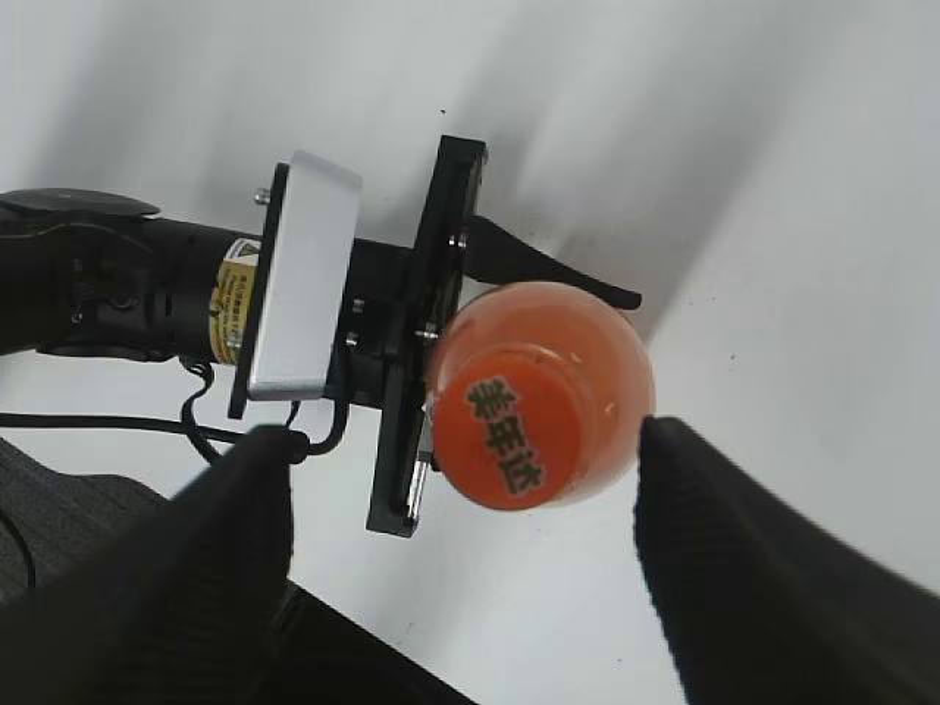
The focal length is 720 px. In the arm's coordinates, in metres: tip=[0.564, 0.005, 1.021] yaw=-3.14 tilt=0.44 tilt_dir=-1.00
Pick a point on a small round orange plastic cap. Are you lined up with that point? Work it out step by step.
Small round orange plastic cap: pixel (507, 419)
Spot straight below the gripper: (480, 460)
Offset right in the image ≈ 0.005 m
Offset up in the image ≈ 0.007 m
Image right, in the arm's axes = (cos(yaw), sin(yaw)) = (cos(-3.14), sin(-3.14)) = (-1.000, -0.002)
Image up, in the arm's axes = (-sin(yaw), cos(yaw)) = (0.002, -1.000)
Move = offset right × image right + offset up × image up = 0.005 × (-1.000, -0.002) + 0.007 × (0.002, -1.000) = (-0.005, -0.007) m
New position = tip + move = (0.564, 0.005) + (-0.005, -0.007) = (0.559, -0.002) m
Distance to move = √((-0.005)² + (-0.007)²) = 0.009 m
Lined up (within 0.02 m)? 0.009 < 0.02, so yes
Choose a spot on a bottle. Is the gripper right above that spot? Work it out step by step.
Bottle: pixel (539, 382)
Spot straight below the gripper: (480, 460)
Offset right in the image ≈ 0.011 m
Offset up in the image ≈ 0.014 m
Image right, in the arm's axes = (cos(yaw), sin(yaw)) = (cos(-3.14), sin(-3.14)) = (-1.000, -0.002)
Image up, in the arm's axes = (-sin(yaw), cos(yaw)) = (0.002, -1.000)
Move = offset right × image right + offset up × image up = 0.011 × (-1.000, -0.002) + 0.014 × (0.002, -1.000) = (-0.011, -0.014) m
New position = tip + move = (0.564, 0.005) + (-0.011, -0.014) = (0.553, -0.009) m
Distance to move = √((-0.011)² + (-0.014)²) = 0.018 m
Lined up (within 0.02 m)? 0.018 < 0.02, so yes
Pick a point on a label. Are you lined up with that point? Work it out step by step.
Label: pixel (229, 300)
Spot straight below the gripper: (480, 460)
Offset right in the image ≈ -0.122 m
Offset up in the image ≈ 0.025 m
Image right, in the arm's axes = (cos(yaw), sin(yaw)) = (cos(-3.14), sin(-3.14)) = (-1.000, -0.002)
Image up, in the arm's axes = (-sin(yaw), cos(yaw)) = (0.002, -1.000)
Move = offset right × image right + offset up × image up = -0.122 × (-1.000, -0.002) + 0.025 × (0.002, -1.000) = (0.122, -0.025) m
New position = tip + move = (0.564, 0.005) + (0.122, -0.025) = (0.686, -0.020) m
Distance to move = √(0.122² + (-0.025)²) = 0.125 m
Lined up (within 0.02 m)? 0.125 ≥ 0.02, so no
